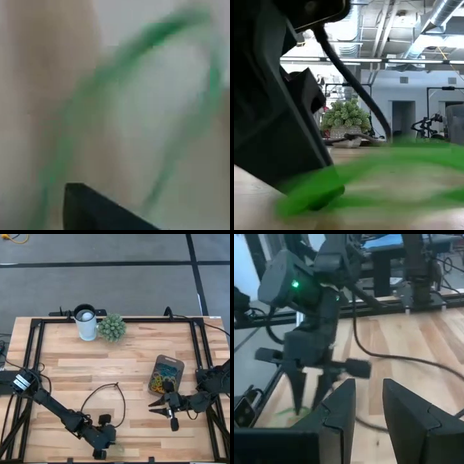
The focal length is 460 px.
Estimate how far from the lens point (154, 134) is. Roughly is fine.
5 inches

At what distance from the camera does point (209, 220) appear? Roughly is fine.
5 inches

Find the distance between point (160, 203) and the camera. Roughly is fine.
5 inches

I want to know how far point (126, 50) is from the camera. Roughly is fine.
5 inches

